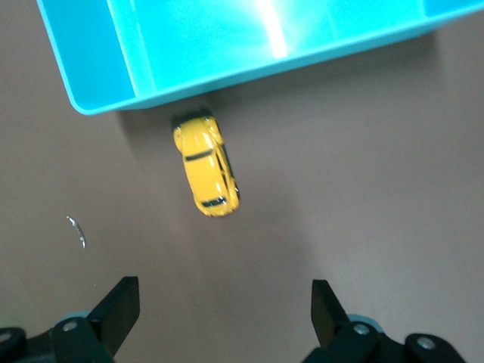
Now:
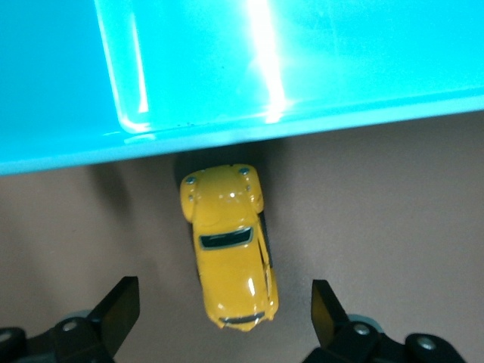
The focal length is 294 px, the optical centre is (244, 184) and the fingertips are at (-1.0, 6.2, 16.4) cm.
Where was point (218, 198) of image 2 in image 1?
[193, 135]
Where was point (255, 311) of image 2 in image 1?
[220, 196]
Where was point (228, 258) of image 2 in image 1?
[200, 165]
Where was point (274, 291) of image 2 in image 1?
[233, 188]
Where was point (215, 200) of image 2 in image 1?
[192, 136]
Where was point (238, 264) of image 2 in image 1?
[206, 168]
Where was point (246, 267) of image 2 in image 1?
[210, 169]
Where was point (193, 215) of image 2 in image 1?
[181, 146]
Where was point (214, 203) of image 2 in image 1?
[191, 138]
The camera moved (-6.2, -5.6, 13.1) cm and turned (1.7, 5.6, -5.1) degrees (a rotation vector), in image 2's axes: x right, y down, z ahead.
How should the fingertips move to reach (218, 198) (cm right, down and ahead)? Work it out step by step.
Same point in image 1: (193, 135)
Lens distortion: small
With the camera's turn undone = (193, 135) rotated by (-1.7, -5.6, 5.1) degrees = (167, 137)
Disparity in y = 137 - 198 = -61 px
Pixels from centre = 137 - 184 = -47 px
Depth = (focal length * move down - pixels from centre * move ahead) / disparity = (294 * (-5.6) - (-47) * 13.1) / (-61) = (-1646.4 - (-615.7)) / (-61) = -1030.7 / (-61) = 16.9 cm
Right of the camera = (x - centre x) * depth / focal length = (218 - 244) * 16.9 / 294 = -1.5 cm
Down from the camera = (y - centre y) * depth / focal length = (198 - 184) * 16.9 / 294 = 0.8 cm
From the fingertips = (right, down, depth) - fingertips = (-1.5, 0.8, 16.9) - (-1.0, 6.2, 16.4) = (-0.5, -5.4, 0.5) cm
If I closed now, would that point be between the fingertips? no
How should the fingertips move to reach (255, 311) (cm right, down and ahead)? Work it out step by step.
Same point in image 1: (220, 196)
Lens distortion: small
With the camera's turn undone = (220, 196) rotated by (-1.7, -5.6, 5.1) degrees = (189, 201)
Disparity in y = 201 - 311 = -110 px
Pixels from centre = 201 - 184 = 17 px
Depth = (focal length * move down - pixels from centre * move ahead) / disparity = (294 * (-5.6) - 17 * 13.1) / (-110) = (-1646.4 - 222.7) / (-110) = -1869.1 / (-110) = 17.0 cm
Right of the camera = (x - centre x) * depth / focal length = (255 - 244) * 17.0 / 294 = 0.6 cm
Down from the camera = (y - centre y) * depth / focal length = (311 - 184) * 17.0 / 294 = 7.3 cm
From the fingertips = (right, down, depth) - fingertips = (0.6, 7.3, 17.0) - (-1.0, 6.2, 16.4) = (1.6, 1.1, 0.6) cm
If I closed now, would that point be between the fingertips? maybe
